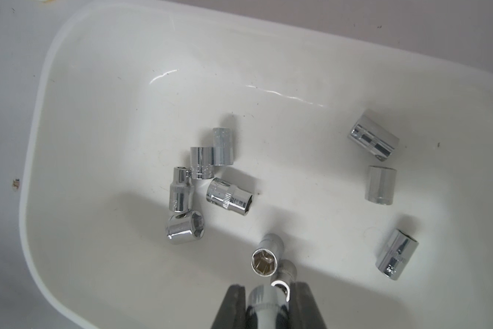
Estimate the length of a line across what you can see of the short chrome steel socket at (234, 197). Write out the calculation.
True size ≈ 3.2 cm
Edges: (207, 187), (250, 204)
Size in the image = √((250 − 207)² + (204 − 187)²) = 46 px
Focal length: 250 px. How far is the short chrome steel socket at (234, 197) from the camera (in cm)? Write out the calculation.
Distance from the camera = focal length × true size ÷ size in the image = 250 × 3.2 ÷ 46 = 17.4 cm
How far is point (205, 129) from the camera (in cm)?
18.3
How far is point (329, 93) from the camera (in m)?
0.157
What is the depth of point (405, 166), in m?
0.152
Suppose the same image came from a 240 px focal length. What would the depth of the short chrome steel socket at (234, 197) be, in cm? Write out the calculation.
Distance from the camera = focal length × true size ÷ size in the image = 240 × 3.2 ÷ 46 = 16.7 cm
